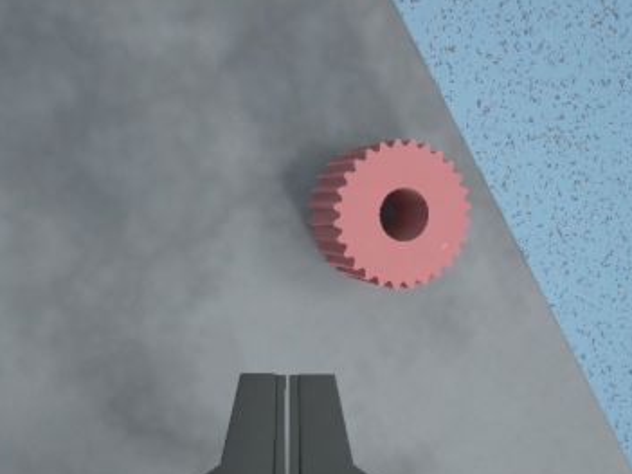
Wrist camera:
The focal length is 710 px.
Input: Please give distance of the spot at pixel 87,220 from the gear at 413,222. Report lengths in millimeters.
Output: 72 mm.
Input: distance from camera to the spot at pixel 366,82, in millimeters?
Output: 171 mm.
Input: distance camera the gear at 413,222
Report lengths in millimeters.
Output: 163 mm.
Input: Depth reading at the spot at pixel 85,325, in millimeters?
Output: 153 mm.
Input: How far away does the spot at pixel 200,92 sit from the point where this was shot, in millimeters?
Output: 159 mm.
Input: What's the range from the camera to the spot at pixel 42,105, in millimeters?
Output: 148 mm.
